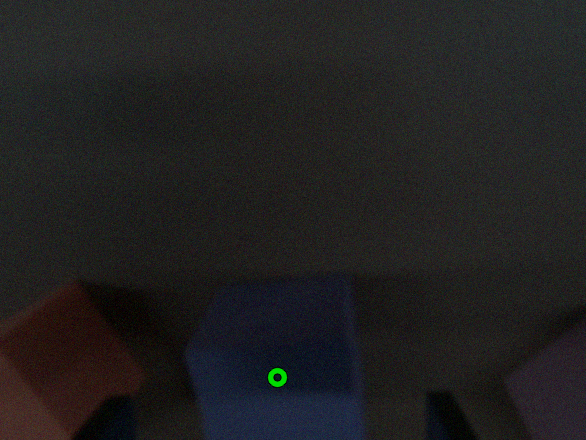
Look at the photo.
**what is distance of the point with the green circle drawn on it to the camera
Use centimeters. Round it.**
Roughly 18cm

